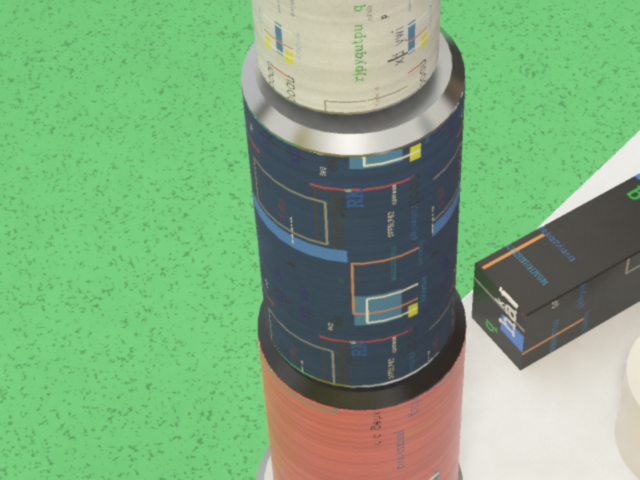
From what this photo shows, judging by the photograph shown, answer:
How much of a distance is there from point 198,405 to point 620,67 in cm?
66.9

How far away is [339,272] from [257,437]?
1.087 m

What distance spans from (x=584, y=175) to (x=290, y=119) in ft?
4.427

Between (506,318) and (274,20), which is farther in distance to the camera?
(506,318)

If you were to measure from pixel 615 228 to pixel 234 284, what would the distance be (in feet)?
3.261

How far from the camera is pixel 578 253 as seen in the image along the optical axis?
2.312ft

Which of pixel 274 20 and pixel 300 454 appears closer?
pixel 274 20

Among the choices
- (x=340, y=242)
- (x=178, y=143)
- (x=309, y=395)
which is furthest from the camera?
(x=178, y=143)

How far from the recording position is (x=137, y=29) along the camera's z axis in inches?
76.57

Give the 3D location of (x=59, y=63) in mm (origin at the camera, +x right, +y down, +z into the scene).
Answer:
(-315, -213, 1910)

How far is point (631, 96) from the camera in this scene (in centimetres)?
184.0

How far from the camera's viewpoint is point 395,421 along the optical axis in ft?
1.785

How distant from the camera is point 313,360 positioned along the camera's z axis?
526 mm

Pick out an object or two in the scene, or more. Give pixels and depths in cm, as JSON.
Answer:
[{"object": "can", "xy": [358, 225], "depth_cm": 46.8}]

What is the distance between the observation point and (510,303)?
27.20 inches

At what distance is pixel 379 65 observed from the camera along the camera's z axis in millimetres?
431

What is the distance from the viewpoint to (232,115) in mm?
1843

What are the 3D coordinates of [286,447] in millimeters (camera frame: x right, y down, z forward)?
(-12, 76, 579)
